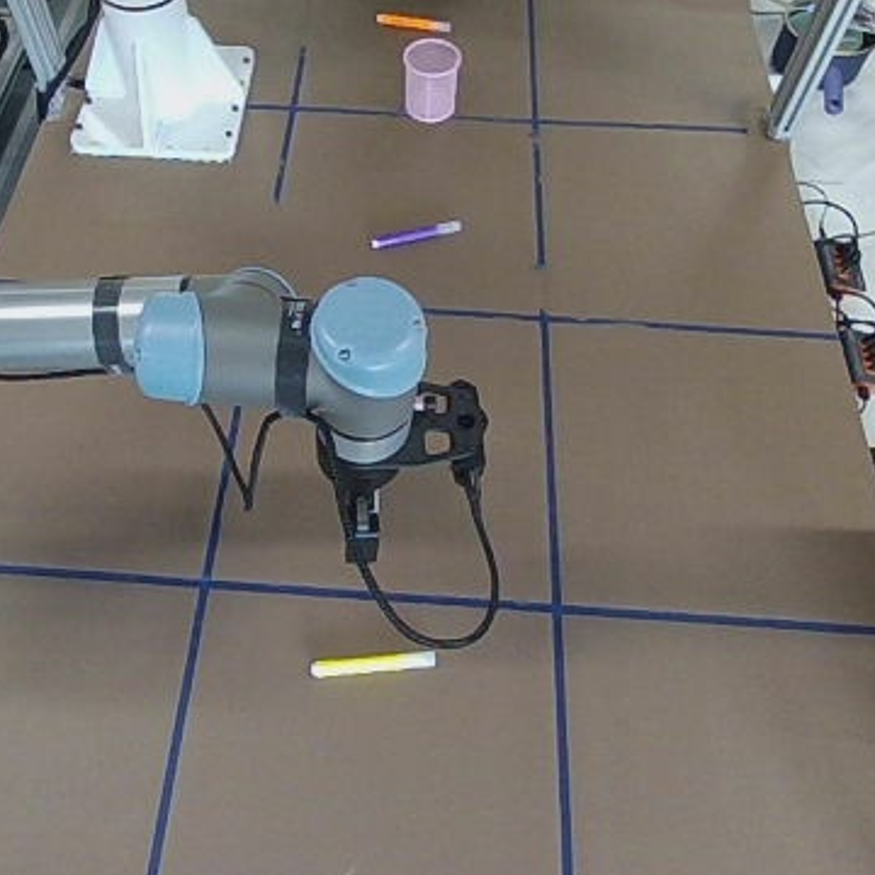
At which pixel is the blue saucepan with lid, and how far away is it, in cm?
(849, 49), 162.4 cm
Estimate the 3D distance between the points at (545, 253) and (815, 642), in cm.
60.6
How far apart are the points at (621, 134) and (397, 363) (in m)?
1.022
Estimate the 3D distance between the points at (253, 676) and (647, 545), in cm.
47.4
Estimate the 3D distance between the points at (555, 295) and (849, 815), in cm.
68.7
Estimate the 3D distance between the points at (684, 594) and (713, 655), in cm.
7.0
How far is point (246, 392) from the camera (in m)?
0.600
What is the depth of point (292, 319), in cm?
59.8
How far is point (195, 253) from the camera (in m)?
1.304
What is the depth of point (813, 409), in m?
1.155
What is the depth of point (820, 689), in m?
0.960
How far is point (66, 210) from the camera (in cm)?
135.4
